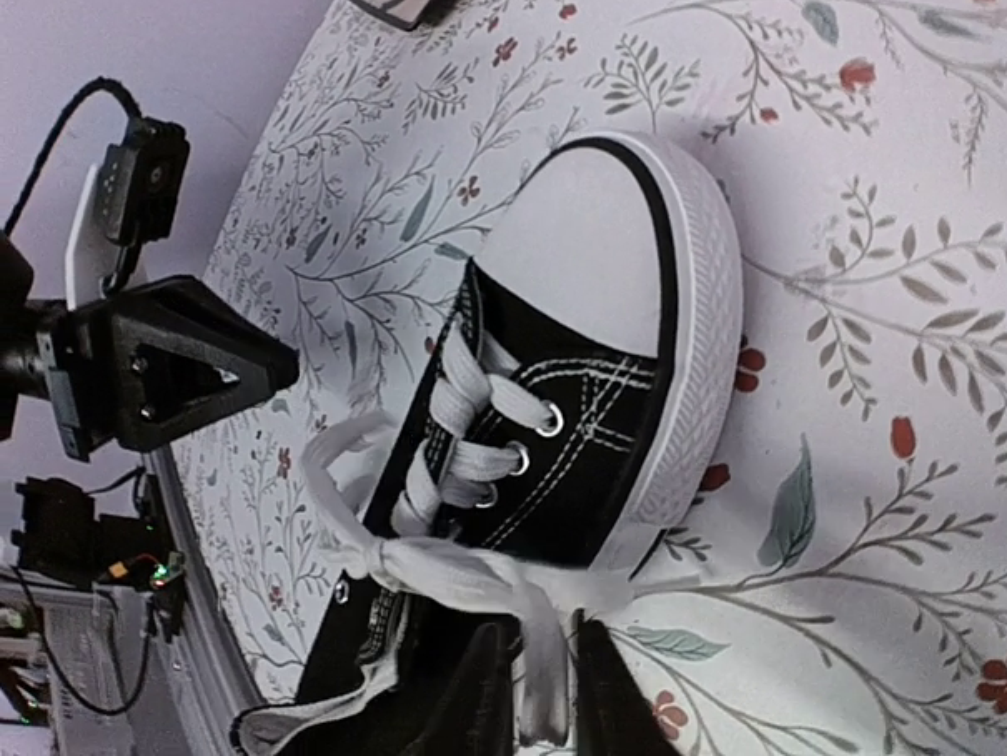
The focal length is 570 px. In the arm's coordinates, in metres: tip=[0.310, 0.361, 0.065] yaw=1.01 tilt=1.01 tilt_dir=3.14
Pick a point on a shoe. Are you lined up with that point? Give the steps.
Shoe: pixel (560, 432)
Spot straight below the gripper: (684, 610)
Gap right in the image ≈ -0.013 m
Gap up in the image ≈ 0.046 m
Image right, in the arm's axes = (cos(yaw), sin(yaw)) = (cos(1.01), sin(1.01)) = (0.532, 0.847)
Image up, in the arm's axes = (-sin(yaw), cos(yaw)) = (-0.847, 0.532)
Move = gap right × image right + gap up × image up = -0.013 × (0.532, 0.847) + 0.046 × (-0.847, 0.532) = (-0.046, 0.013) m
Goal = tip + move = (0.310, 0.361) + (-0.046, 0.013) = (0.264, 0.374) m
Distance to move = √((-0.046)² + 0.013²) = 0.048 m
Lined up (within 0.02 m)? 0.048 ≥ 0.02, so no
